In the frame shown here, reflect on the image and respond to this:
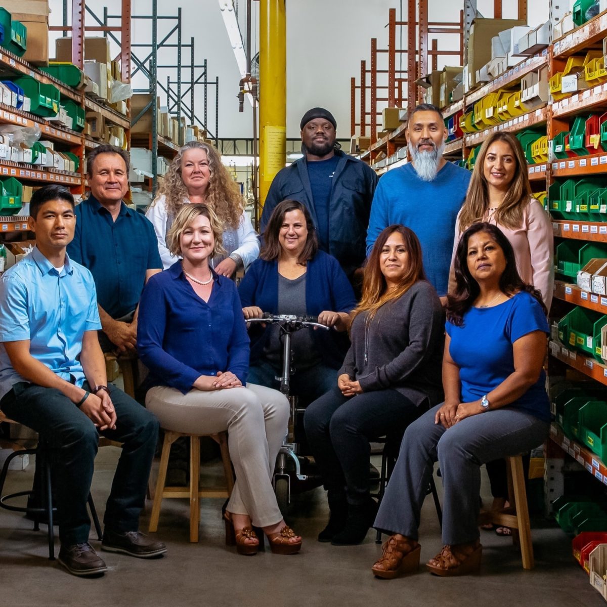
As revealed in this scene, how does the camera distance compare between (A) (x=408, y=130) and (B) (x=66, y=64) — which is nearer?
(A) (x=408, y=130)

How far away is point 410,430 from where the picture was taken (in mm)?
3512

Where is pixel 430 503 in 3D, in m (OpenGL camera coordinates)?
(0.70, -1.11, -4.48)

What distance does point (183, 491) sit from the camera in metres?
3.87

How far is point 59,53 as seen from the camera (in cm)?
760

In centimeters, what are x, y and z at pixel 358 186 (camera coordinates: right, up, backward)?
(33, 70, -482)

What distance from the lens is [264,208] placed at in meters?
4.97

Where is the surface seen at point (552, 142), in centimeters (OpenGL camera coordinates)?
(130, 84, -423)

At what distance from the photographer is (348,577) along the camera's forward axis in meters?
3.37

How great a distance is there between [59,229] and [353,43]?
16.8 metres

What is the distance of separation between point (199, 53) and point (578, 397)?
56.0ft

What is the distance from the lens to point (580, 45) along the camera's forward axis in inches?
154

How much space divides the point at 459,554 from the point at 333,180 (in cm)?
235

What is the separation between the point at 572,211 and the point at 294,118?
54.9 feet

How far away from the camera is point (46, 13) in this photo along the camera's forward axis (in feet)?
19.6

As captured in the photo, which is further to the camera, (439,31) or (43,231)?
(439,31)

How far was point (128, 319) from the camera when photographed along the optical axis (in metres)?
4.25

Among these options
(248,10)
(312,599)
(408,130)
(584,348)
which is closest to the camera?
(312,599)

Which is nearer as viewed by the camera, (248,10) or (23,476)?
(23,476)

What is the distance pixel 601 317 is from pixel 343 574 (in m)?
1.74

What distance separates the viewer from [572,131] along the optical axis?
400 cm

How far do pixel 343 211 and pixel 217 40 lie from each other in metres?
16.0

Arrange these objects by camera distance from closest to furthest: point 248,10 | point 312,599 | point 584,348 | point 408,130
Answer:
point 312,599, point 584,348, point 408,130, point 248,10
